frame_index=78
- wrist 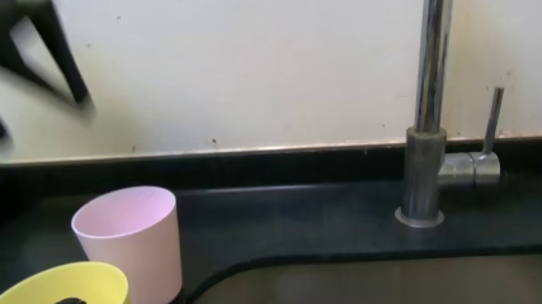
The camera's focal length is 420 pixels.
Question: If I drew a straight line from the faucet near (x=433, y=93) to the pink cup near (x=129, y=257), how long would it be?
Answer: 28.4 cm

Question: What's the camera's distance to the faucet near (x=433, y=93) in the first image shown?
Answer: 36.5 cm

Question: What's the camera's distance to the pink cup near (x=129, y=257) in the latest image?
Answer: 29.2 cm

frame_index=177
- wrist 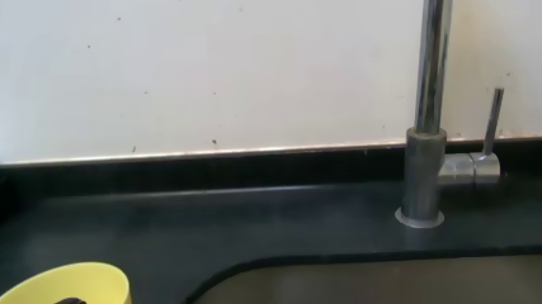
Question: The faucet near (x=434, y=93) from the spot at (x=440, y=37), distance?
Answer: 4.7 cm

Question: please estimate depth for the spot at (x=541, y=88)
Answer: 46.3 cm

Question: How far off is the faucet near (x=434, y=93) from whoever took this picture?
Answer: 36.5 cm

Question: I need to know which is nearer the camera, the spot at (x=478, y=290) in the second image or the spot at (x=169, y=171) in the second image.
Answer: The spot at (x=478, y=290) in the second image

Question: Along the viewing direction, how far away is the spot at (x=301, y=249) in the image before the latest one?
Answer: 38.4 cm

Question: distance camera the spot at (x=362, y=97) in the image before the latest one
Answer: 47.6 cm

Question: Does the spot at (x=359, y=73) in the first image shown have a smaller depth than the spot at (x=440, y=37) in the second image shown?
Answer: No

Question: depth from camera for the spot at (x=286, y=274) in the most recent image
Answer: 37.2 cm

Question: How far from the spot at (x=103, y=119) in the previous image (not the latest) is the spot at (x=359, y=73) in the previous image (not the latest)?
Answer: 30.1 cm

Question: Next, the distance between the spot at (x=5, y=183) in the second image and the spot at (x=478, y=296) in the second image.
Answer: 54.0 cm

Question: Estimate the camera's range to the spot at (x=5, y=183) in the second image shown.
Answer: 51.3 cm

